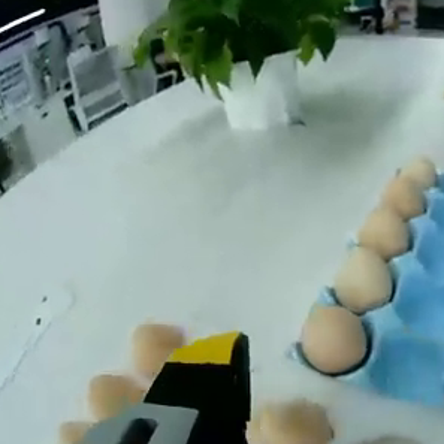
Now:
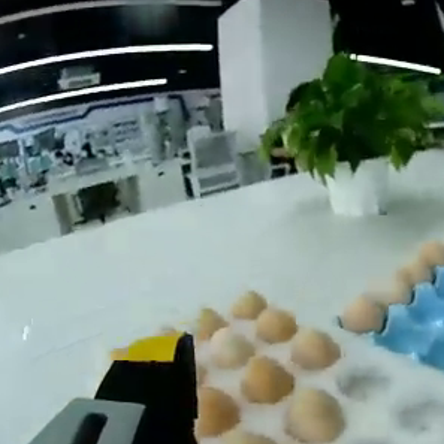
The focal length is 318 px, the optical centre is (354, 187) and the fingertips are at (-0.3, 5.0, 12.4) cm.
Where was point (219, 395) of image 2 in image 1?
out of view
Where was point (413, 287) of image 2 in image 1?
[389, 262]
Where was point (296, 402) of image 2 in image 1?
out of view
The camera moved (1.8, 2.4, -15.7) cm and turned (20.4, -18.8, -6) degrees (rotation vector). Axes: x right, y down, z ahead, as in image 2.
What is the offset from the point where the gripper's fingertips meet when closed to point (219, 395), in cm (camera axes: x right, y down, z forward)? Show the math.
In image 1: out of view, so can't triangulate
Depth ≈ 17.0 cm
Right of the camera ≈ -9.4 cm
Down from the camera ≈ 14.4 cm
From the fingertips = (right, down, depth) - fingertips = (-9.4, 14.4, 17.0) - (-0.3, 5.0, 12.4) = (-9.1, 9.4, 4.6) cm
Would the fingertips close on that exact spot? no
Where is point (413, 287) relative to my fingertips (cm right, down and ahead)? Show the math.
In image 1: (389, 262)
Lens distortion: small
Without the rotation = (389, 262) rotated by (-20.4, 18.8, 6) degrees = (504, 427)
Disparity in y = 427 - 287 = 140 px
Pixels from centre = 427 - 187 = 240 px
Depth = (focal length · move down - pixels from centre · move ahead) / disparity = (318 · 2.4 - 240 · (-15.7)) / 140 = (763.2 - (-3768)) / 140 = 4531.2 / 140 = 32.4 cm
Right of the camera ≈ 6.3 cm
Down from the camera ≈ 10.8 cm
From the fingertips = (right, down, depth) - fingertips = (6.3, 10.8, 32.4) - (-0.3, 5.0, 12.4) = (6.6, 5.8, 20.0) cm
Would the fingertips close on that exact spot? no
